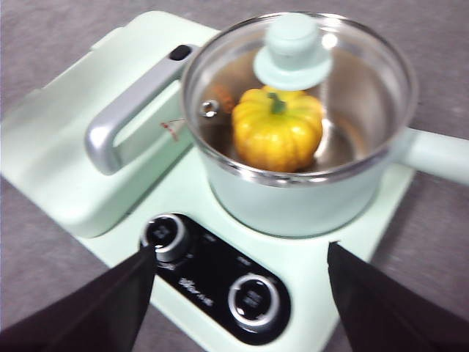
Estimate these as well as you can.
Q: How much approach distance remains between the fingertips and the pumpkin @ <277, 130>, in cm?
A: I'd say 15.2cm.
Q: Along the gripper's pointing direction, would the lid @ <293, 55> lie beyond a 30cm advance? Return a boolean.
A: false
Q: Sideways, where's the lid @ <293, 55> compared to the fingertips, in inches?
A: Best guess: 1.2in right.
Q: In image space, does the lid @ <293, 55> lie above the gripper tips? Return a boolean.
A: True.
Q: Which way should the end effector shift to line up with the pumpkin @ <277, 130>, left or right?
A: From what I can see, right.
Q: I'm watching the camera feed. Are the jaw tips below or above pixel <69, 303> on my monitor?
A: In the image, the jaw tips are above pixel <69, 303>.
